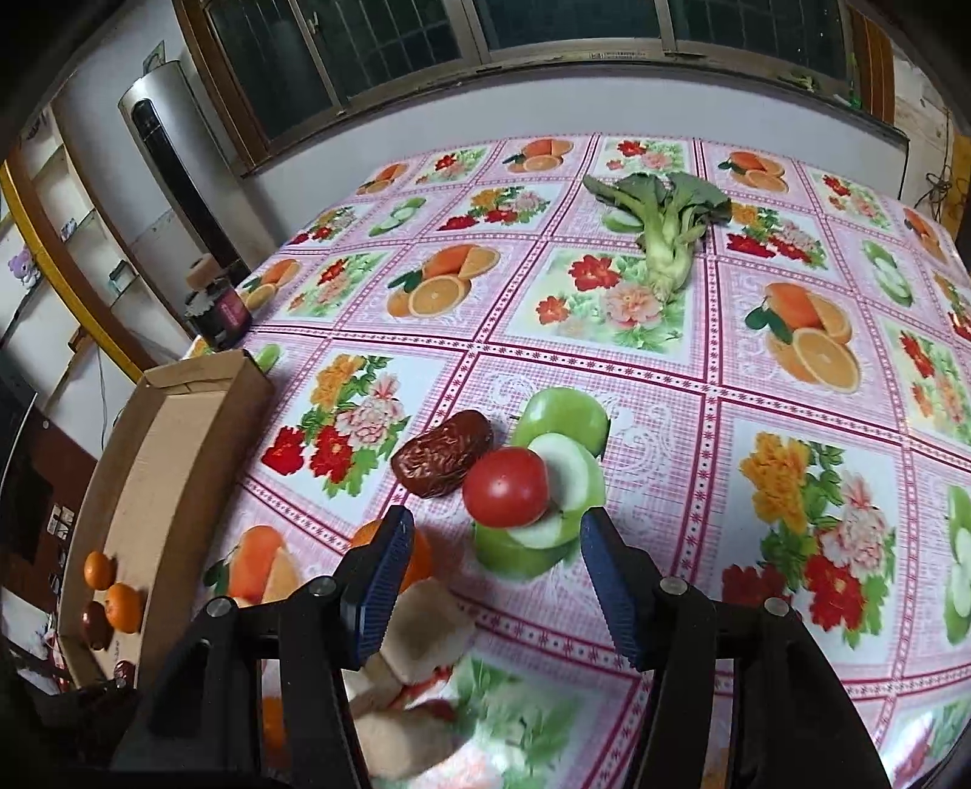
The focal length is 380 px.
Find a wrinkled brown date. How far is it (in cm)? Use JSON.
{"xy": [442, 454], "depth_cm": 14.4}
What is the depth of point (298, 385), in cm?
23.0
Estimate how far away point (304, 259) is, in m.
0.367
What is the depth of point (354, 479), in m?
0.174
